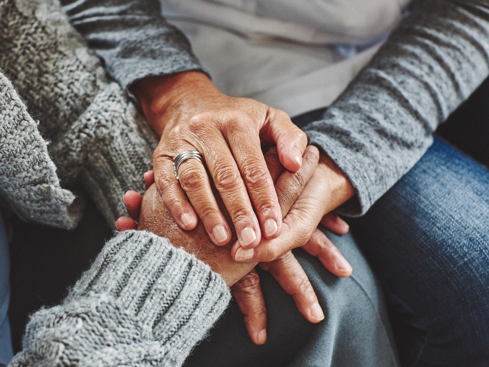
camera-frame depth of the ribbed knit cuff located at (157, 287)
The ribbed knit cuff located at (157, 287) appears at a camera distance of 33.3 cm.
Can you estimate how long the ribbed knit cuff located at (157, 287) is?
The maximum extent of the ribbed knit cuff located at (157, 287) is roughly 9.5 cm.
